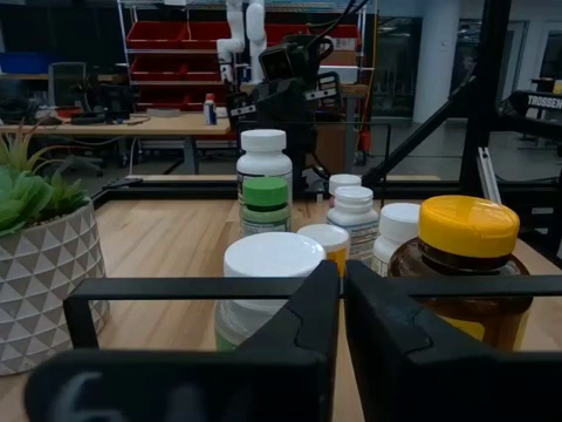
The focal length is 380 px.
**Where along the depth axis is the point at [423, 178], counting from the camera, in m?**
0.859 metres

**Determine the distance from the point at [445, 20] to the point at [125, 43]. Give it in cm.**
386.0 centimetres

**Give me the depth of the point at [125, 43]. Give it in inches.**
144.0 inches

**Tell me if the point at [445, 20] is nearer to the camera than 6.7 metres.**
yes

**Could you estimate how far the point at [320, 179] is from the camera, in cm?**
81.2 centimetres

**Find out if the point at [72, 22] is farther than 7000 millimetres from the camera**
no

